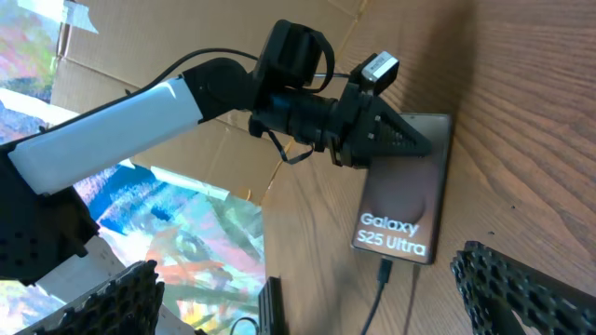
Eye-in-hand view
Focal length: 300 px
tool tip to the phone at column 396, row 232 ... 9 inches.
